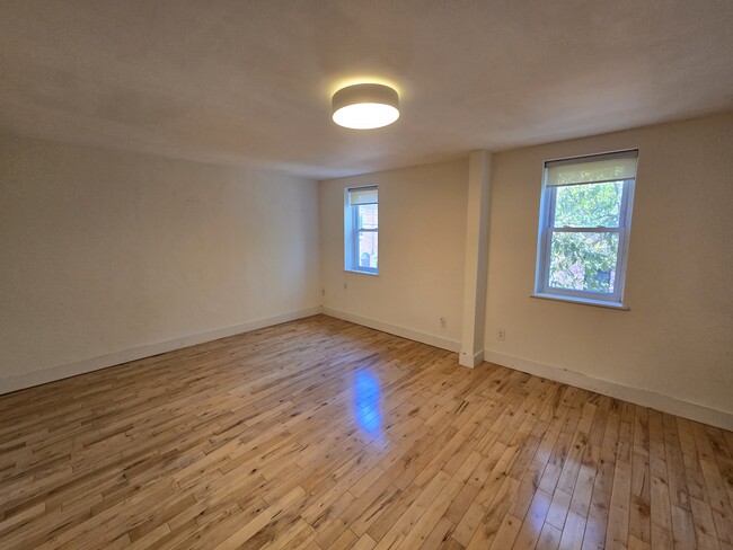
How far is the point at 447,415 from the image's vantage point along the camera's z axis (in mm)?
2510

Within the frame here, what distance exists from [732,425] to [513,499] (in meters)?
1.91

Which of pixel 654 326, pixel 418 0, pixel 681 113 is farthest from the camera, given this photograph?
pixel 654 326

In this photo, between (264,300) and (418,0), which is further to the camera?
(264,300)

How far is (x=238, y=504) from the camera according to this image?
1.71 meters

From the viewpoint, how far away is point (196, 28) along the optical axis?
1.24m

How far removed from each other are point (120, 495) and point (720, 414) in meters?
4.03

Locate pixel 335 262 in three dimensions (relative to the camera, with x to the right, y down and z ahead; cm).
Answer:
(-51, -21, 514)

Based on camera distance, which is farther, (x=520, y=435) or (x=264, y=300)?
(x=264, y=300)

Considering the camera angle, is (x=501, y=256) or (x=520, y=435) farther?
(x=501, y=256)

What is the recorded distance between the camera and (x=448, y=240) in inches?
145

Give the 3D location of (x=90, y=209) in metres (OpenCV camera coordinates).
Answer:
(-2.74, -0.66, 3.12)

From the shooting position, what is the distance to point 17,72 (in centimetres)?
158

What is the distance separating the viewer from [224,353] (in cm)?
372

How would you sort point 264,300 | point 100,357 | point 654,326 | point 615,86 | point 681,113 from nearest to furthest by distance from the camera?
point 615,86 → point 681,113 → point 654,326 → point 100,357 → point 264,300

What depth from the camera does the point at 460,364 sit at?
3.43 metres

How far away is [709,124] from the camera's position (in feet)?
7.21

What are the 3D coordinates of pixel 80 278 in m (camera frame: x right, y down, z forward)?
(-2.83, 0.04, 3.11)

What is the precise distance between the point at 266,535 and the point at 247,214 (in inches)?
144

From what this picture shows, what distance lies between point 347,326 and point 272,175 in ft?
8.10

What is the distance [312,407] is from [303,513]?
3.25 ft

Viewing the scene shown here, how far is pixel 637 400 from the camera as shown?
262 cm

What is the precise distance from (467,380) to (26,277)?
420 cm
